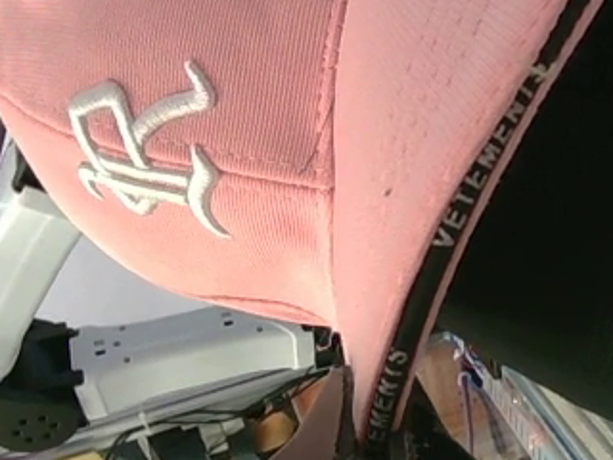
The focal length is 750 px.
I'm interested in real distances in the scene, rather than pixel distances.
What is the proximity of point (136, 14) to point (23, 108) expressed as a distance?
0.131ft

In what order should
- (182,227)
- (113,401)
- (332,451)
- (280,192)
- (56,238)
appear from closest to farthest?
(332,451), (280,192), (182,227), (56,238), (113,401)

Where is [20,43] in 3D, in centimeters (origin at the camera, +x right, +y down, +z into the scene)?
(-7.0, -4.5, 19.4)

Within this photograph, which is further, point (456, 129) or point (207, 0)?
point (207, 0)

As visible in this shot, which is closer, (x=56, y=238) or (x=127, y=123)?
(x=127, y=123)

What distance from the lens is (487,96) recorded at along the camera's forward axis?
3.90 inches

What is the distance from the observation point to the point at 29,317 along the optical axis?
1.795 feet

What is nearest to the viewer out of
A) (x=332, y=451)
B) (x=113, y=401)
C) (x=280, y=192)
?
(x=332, y=451)

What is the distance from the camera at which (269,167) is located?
0.160 m

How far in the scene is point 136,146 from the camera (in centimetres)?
17.9

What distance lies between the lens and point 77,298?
0.974 meters

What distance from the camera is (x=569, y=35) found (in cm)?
9.6

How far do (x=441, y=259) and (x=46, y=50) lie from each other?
0.423ft

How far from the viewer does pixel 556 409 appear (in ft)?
1.715

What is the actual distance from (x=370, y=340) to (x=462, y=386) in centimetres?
68.2

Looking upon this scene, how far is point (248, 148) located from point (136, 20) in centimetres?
4.3

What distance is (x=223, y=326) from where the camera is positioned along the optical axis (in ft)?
2.125

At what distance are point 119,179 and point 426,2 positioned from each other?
0.308ft

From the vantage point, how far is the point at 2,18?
19.7 cm

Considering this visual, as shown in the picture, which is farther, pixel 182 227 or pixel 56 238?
pixel 56 238

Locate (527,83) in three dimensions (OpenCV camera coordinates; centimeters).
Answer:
(2.9, -1.9, 9.6)

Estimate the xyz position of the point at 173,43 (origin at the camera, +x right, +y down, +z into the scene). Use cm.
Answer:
(-2.9, -4.1, 17.4)

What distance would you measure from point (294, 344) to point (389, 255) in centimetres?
55.3
